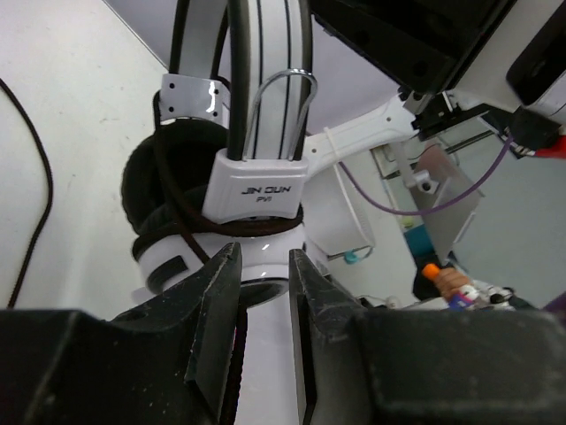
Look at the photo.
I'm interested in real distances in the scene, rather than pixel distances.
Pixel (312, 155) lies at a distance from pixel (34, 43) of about 0.36 meters.
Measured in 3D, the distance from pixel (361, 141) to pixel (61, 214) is 0.40 meters.
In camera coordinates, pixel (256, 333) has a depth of 0.54 meters.
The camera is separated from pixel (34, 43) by 0.37 meters.
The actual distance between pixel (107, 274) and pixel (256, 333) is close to 0.27 meters.
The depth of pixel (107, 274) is 0.34 meters.
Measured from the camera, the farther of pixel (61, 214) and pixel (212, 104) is pixel (61, 214).
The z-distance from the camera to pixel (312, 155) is 0.52 meters.
